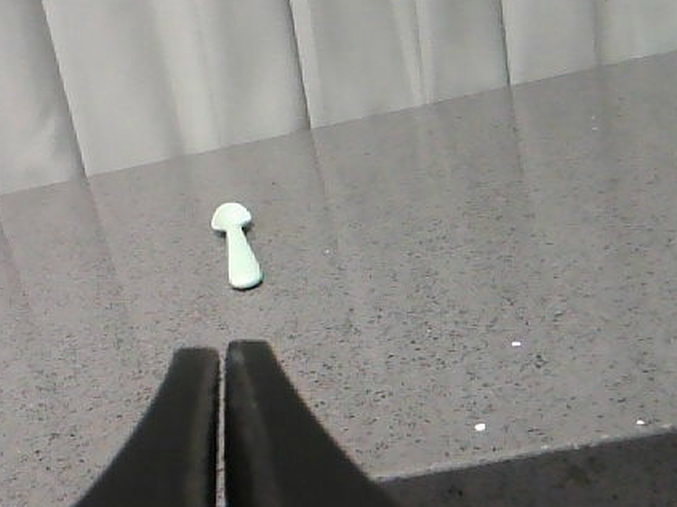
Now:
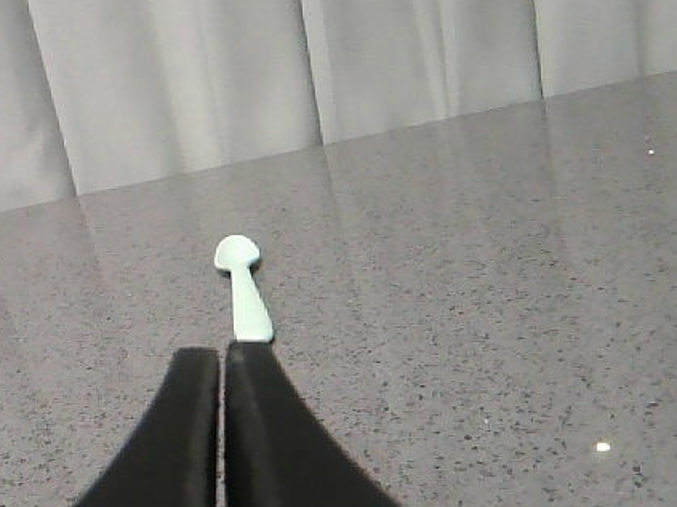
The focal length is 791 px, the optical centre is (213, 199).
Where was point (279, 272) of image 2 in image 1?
[268, 232]
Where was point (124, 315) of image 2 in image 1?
[133, 269]
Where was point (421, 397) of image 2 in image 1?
[381, 318]
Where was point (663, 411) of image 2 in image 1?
[569, 319]
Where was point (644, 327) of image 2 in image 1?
[565, 261]
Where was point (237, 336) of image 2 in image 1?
[231, 282]
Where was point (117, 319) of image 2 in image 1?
[128, 272]
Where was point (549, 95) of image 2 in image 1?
[515, 82]
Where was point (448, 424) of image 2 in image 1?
[400, 335]
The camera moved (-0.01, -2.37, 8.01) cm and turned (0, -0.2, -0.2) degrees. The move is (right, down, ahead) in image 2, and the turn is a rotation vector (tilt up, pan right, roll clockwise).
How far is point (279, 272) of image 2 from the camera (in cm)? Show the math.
Same point in image 1: (268, 232)
Lens distortion: small
With the camera's turn undone = (268, 232) rotated by (0, 0.2, 0.2) degrees = (271, 232)
Parallax in y = 232 - 272 = -40 px
Pixels from centre = 232 - 199 = 33 px
Depth = (focal length · move down - pixels from centre · move ahead) / parallax = (791 · (-2.37) - 33 · 8.01) / (-40) = (-1874.67 - 264.33) / (-40) = -2139 / (-40) = 53.5 cm
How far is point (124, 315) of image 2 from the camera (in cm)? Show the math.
Same point in image 1: (133, 269)
Lens distortion: small
With the camera's turn undone = (133, 269) rotated by (0, 0.2, 0.2) degrees = (136, 269)
Parallax in y = 269 - 315 = -46 px
Pixels from centre = 269 - 199 = 70 px
Depth = (focal length · move down - pixels from centre · move ahead) / parallax = (791 · (-2.37) - 70 · 8.01) / (-46) = (-1874.67 - 560.7) / (-46) = -2435.37 / (-46) = 52.9 cm
